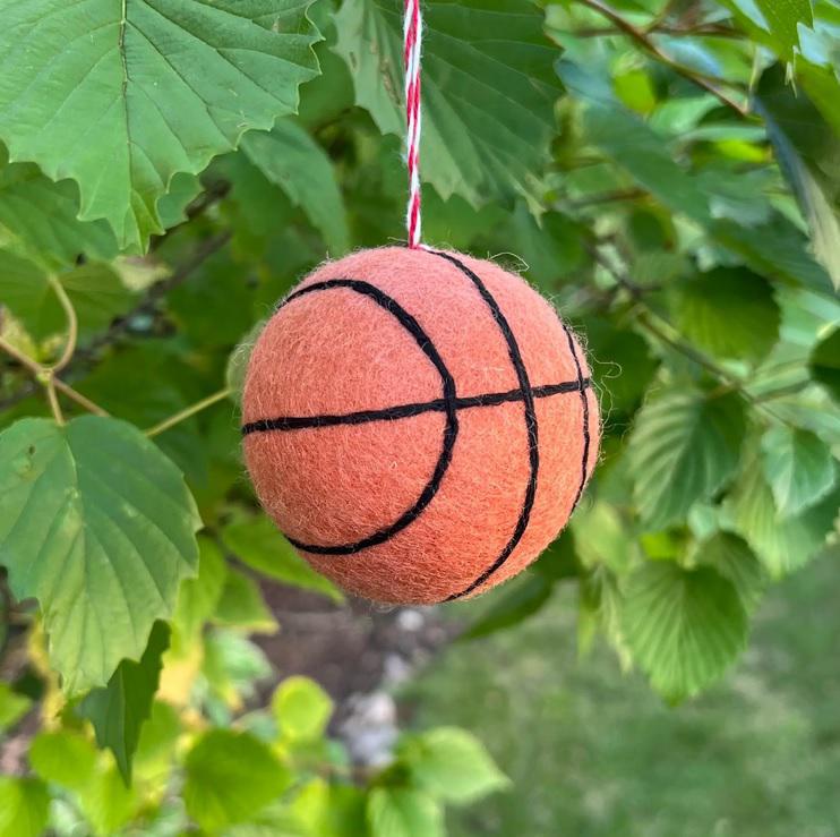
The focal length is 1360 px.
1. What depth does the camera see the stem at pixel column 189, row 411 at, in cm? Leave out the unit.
30.4
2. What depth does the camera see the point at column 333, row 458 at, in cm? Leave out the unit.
22.7
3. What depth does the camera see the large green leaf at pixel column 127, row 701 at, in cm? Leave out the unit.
27.4
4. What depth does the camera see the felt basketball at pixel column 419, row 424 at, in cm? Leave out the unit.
22.4
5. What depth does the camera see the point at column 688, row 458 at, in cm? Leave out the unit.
33.2
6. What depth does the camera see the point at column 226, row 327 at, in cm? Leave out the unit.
41.2
